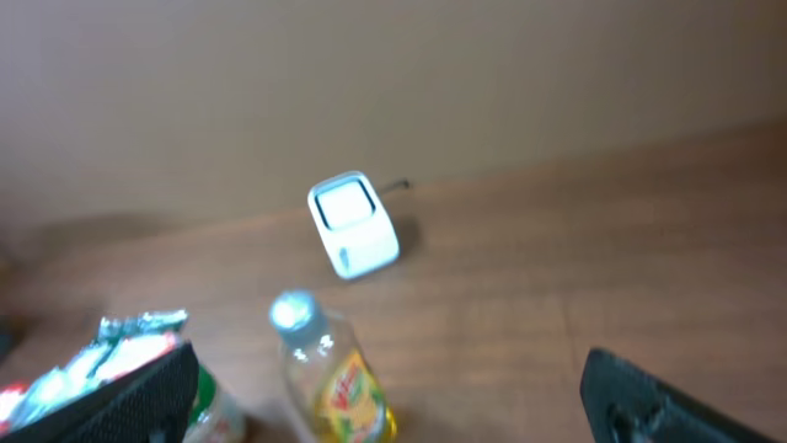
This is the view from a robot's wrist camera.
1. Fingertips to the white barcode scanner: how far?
0.429 m
